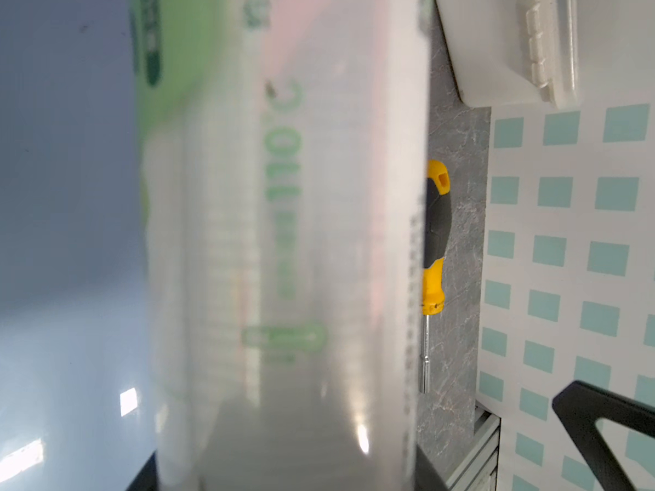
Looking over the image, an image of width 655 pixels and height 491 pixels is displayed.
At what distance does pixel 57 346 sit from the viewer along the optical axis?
0.401 ft

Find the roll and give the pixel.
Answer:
(280, 217)

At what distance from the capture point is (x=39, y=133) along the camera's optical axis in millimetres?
112

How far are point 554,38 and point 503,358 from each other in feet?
1.154

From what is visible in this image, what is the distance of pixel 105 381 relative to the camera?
0.445 feet

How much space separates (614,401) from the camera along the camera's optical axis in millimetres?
167

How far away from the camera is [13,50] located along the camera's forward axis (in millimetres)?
105

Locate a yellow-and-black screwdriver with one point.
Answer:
[432,235]

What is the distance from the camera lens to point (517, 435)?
495 millimetres

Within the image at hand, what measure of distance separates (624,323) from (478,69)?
0.939 feet

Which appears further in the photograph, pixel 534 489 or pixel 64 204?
pixel 534 489

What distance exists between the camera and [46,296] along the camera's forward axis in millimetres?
118

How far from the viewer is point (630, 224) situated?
38.9 centimetres

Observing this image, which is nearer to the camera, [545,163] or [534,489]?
[545,163]

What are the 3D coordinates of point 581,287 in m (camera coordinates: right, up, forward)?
(0.262, -0.042, 0.423)

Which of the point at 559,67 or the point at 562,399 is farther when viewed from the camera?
the point at 559,67

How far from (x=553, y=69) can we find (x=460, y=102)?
74 mm

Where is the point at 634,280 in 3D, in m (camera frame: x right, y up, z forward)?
(0.291, -0.032, 0.394)
